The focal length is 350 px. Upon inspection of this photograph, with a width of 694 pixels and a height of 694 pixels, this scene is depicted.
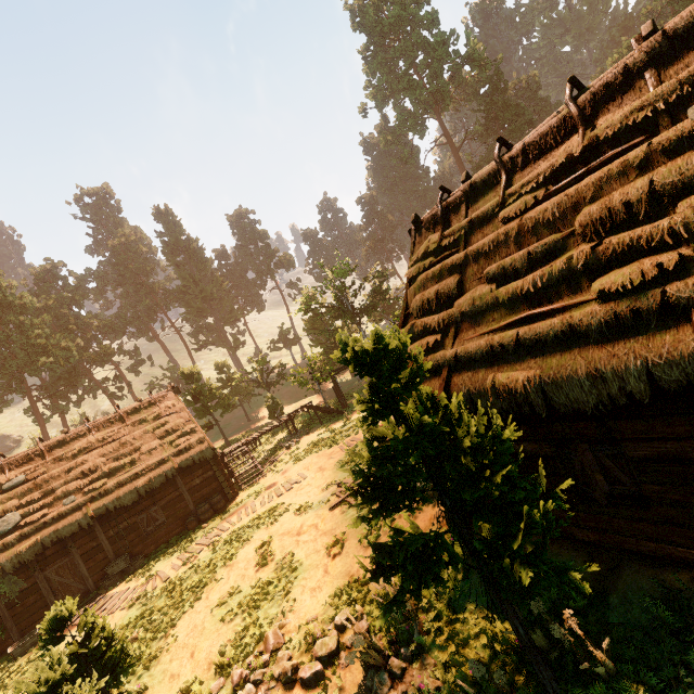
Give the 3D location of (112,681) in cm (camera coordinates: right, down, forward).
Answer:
(-522, 745, 772)

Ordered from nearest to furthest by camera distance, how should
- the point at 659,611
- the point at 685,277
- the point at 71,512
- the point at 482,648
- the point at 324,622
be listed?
the point at 685,277 < the point at 659,611 < the point at 482,648 < the point at 324,622 < the point at 71,512

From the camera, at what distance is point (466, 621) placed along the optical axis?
22.7 ft

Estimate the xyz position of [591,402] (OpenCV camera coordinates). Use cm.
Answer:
(361, 82, 512)

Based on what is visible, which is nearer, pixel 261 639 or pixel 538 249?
pixel 538 249

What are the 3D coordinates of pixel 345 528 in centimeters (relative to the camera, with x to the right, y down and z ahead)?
(-5, 612, 1170)

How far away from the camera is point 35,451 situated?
762 inches

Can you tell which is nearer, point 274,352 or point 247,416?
point 247,416

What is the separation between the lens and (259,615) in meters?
9.95

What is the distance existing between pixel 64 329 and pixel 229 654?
49.0 m

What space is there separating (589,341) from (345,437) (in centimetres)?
1762

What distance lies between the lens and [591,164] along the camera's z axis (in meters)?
6.26

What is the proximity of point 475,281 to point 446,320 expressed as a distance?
109 cm

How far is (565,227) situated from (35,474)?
25.1m

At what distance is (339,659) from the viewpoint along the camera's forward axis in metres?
7.84

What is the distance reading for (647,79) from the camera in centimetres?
595

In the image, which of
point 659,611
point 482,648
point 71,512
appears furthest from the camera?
point 71,512

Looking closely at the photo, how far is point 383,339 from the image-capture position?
4.96 metres

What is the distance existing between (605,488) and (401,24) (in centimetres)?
6746

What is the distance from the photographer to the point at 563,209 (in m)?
6.39

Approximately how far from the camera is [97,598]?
15578mm

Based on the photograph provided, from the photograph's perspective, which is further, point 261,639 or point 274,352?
point 274,352

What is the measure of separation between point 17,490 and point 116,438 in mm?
4585
